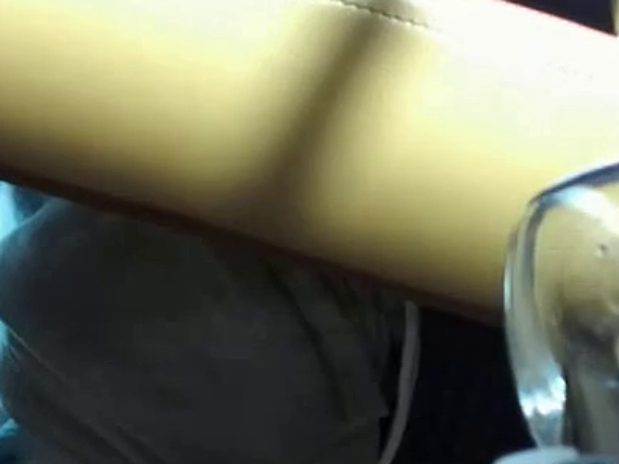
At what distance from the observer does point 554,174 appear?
36.4cm

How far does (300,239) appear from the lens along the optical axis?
1.268ft

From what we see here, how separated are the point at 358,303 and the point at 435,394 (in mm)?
205

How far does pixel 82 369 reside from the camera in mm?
844

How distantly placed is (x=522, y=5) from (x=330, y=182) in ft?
0.320

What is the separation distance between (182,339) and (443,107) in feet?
1.597

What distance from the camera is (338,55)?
1.215ft

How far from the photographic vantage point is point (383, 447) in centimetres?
84.9

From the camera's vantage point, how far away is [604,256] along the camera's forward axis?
0.601 feet

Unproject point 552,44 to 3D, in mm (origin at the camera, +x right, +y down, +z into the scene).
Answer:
(77, -60, 364)

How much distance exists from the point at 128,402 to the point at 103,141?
0.483 meters

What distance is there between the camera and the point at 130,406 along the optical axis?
0.847 metres

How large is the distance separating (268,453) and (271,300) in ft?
0.389

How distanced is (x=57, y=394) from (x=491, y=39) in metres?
0.573

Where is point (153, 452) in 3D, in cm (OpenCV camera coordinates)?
(-11.0, 16.0, 85.4)

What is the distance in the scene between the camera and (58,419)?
0.865 metres

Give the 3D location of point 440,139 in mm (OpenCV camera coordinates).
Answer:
(42, -30, 368)

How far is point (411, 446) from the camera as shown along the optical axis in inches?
39.25
